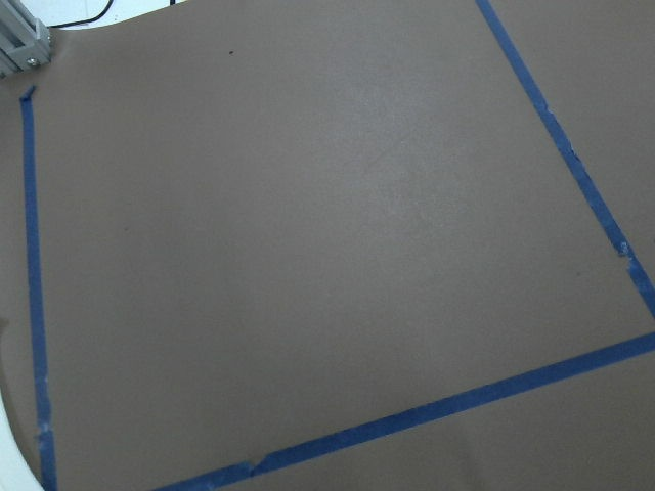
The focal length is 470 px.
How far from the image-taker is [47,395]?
316 mm

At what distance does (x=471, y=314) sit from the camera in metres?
0.30

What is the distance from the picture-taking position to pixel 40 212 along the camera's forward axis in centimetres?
37.1

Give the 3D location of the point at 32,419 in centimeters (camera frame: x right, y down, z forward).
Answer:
(-19.6, 11.6, 31.1)

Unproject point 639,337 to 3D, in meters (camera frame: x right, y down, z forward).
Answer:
(0.188, 0.056, 0.285)

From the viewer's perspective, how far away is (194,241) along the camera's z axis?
1.131ft

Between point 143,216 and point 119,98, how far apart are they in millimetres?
120

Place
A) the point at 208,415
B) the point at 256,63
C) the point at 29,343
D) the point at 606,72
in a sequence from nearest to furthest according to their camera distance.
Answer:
the point at 208,415 → the point at 29,343 → the point at 606,72 → the point at 256,63

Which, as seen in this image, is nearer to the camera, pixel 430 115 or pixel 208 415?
pixel 208 415

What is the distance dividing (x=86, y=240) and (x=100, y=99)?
0.13 meters

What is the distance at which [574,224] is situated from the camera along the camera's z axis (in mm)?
315

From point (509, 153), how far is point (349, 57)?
152 mm

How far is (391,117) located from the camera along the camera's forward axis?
364mm

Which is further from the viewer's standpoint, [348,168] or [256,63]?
[256,63]

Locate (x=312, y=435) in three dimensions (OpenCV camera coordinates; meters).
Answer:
(-0.010, 0.116, 0.287)

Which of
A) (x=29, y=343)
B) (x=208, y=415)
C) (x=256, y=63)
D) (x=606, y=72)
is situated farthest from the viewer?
(x=256, y=63)

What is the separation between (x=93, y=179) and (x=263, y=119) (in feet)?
0.47

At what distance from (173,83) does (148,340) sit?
0.22 meters

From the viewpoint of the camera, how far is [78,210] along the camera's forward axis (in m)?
0.37

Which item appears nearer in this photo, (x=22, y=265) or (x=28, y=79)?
(x=22, y=265)

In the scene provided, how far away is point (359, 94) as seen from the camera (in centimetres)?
37.6

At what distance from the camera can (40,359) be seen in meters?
0.33

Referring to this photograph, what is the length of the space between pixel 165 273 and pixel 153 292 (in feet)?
0.05
